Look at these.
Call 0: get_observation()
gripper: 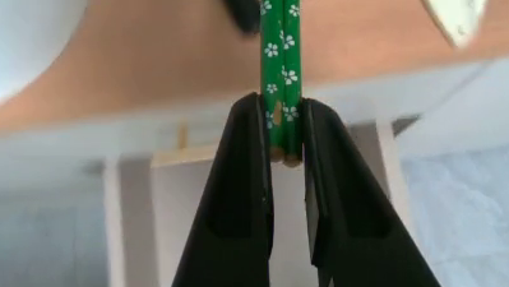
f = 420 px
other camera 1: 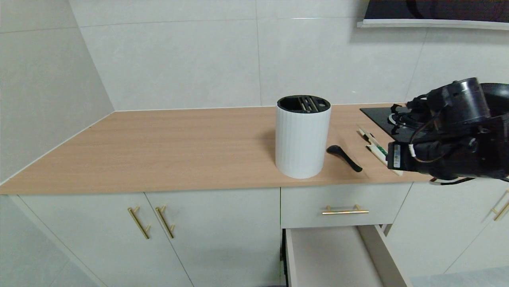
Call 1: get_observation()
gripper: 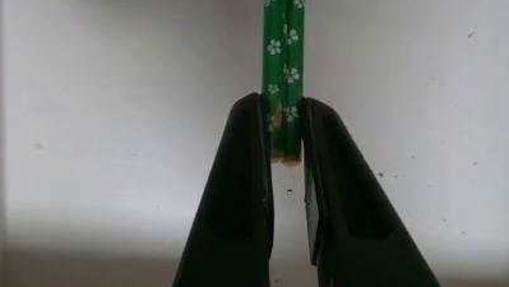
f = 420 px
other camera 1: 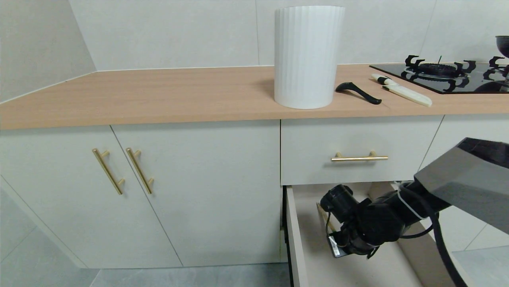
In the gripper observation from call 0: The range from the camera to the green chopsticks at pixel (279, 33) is 149 mm.
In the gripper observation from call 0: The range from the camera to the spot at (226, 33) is 270 mm.
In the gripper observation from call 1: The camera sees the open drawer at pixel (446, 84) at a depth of 210 mm.
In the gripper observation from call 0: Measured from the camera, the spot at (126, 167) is 484 mm away.
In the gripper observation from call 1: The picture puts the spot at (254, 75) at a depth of 201 mm.
